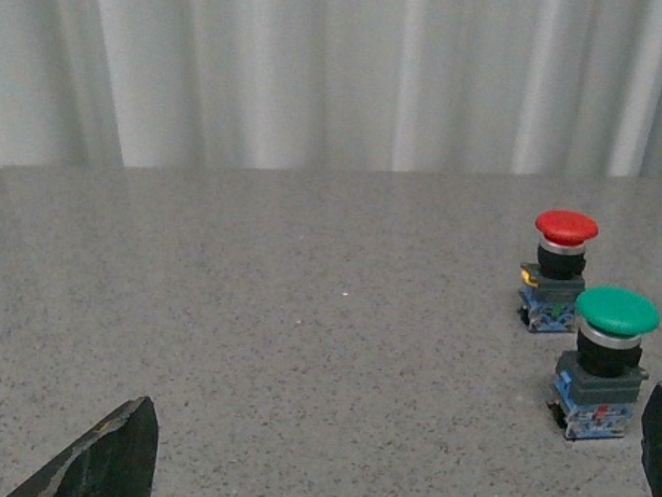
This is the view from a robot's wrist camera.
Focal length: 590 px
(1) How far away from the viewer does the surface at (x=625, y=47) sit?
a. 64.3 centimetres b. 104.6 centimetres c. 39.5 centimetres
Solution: a.
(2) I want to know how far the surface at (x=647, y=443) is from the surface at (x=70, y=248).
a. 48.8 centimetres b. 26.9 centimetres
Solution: a.
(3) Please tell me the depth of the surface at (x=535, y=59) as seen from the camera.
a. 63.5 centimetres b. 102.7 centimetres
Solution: a.
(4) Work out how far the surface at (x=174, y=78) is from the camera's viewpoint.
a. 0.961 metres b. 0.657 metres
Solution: b.
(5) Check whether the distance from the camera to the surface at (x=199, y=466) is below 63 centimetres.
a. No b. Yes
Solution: b.
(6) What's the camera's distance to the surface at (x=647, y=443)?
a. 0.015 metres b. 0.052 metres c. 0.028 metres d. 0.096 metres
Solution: d.
